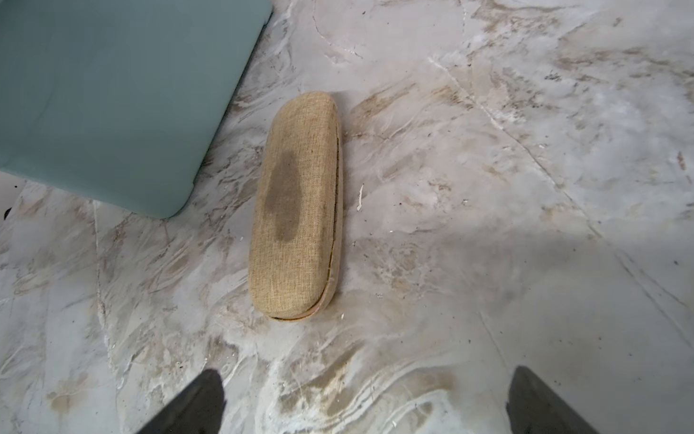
Prompt: What's the distance from my viewpoint to point (107, 346)? Answer in a sentence.
Response: The photo places point (107, 346) at a depth of 12.1 inches.

Prompt: I want to know how far point (18, 61) is from the camera. Answer in a sentence.
Response: The z-distance from the camera to point (18, 61) is 8.0 inches.

Prompt: Which one is farther, camera-wise: point (619, 292) or point (242, 126)? Answer in a sentence.
Response: Comparing point (619, 292) with point (242, 126), the object at greater depth is point (242, 126).

Prompt: Between point (18, 61) and point (107, 346), how far is it? Answer in a sentence.
Response: The distance separating point (107, 346) and point (18, 61) is roughly 8.8 inches.

Prompt: How far from the camera would you say point (291, 386) is? Answer in a sentence.
Response: The range from the camera to point (291, 386) is 8.2 inches.

Prompt: Report the depth value at point (343, 343). Answer in a sentence.
Response: The camera depth at point (343, 343) is 7.9 inches.

Prompt: How far does the camera sit from point (16, 60)? Answer in a sentence.
Response: Point (16, 60) sits 8.0 inches from the camera.

Prompt: need distance point (242, 126) to point (16, 60)
Answer in a sentence.
Response: As the crow flies, point (242, 126) to point (16, 60) is 6.1 inches.

